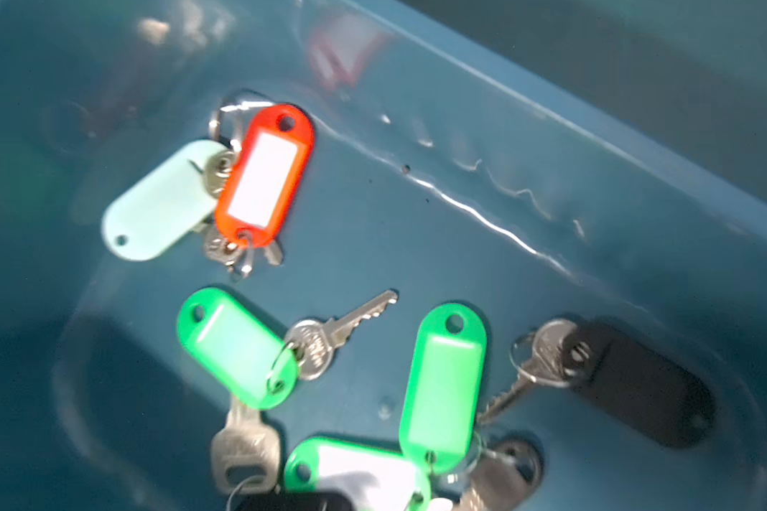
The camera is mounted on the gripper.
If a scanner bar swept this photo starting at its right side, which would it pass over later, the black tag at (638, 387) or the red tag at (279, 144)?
the red tag

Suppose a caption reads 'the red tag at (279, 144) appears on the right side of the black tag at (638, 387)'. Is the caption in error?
yes

